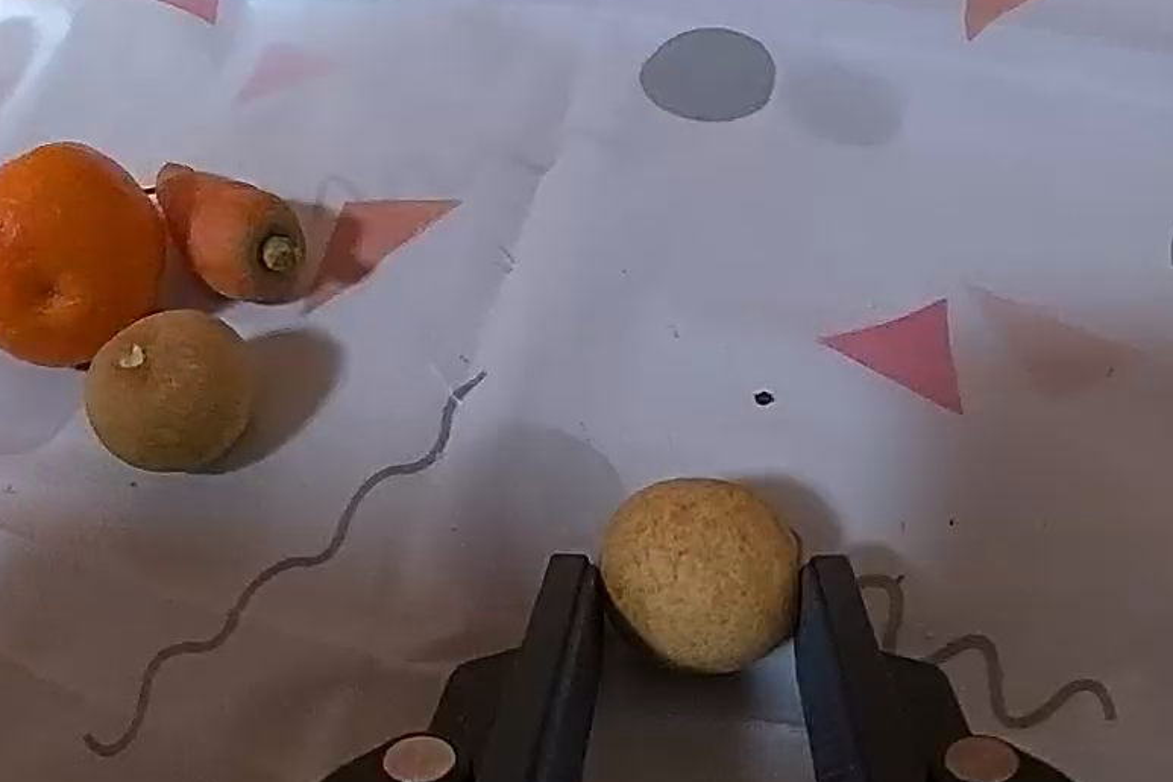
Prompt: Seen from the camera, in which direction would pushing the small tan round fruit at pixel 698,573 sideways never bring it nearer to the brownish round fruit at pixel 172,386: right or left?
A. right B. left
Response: A

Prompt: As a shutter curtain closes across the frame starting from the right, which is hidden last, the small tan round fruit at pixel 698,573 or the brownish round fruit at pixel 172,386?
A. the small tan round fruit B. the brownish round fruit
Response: B

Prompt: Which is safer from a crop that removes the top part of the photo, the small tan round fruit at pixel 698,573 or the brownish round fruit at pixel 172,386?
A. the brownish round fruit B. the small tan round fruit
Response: B

